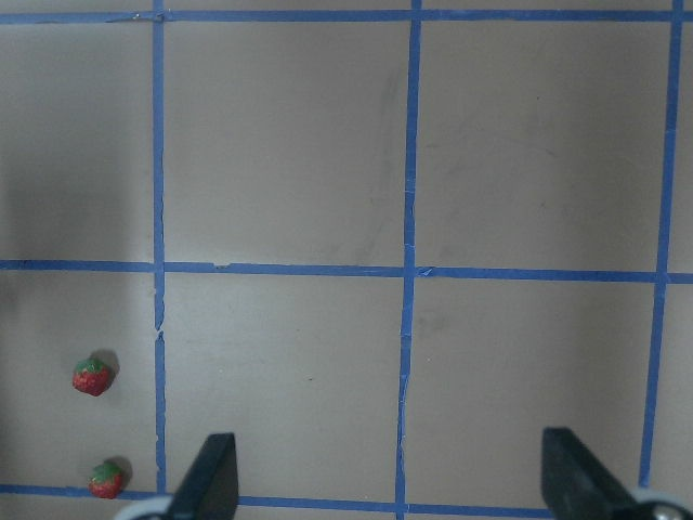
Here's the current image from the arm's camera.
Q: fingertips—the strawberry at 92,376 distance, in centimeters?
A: 40.8 centimeters.
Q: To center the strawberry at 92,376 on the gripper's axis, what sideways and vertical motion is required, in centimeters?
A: Left: 25.8 centimeters, down: 8.4 centimeters.
